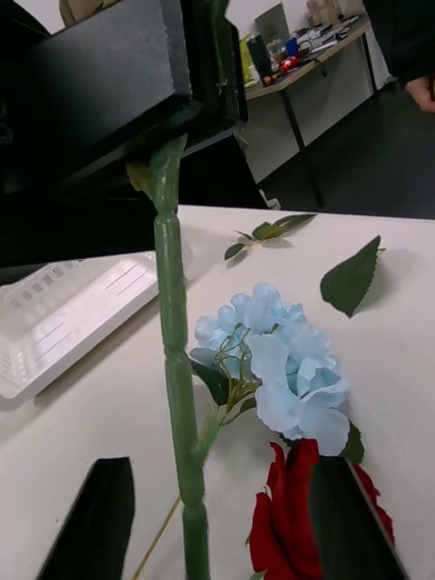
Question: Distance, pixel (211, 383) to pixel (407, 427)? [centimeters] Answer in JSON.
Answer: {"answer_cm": 15.7}

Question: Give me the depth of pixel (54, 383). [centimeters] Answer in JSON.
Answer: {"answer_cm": 54.4}

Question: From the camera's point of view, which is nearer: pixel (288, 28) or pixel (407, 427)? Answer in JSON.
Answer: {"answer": "pixel (407, 427)"}

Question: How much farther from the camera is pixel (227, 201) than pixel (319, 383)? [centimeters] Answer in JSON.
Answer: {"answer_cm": 96.0}

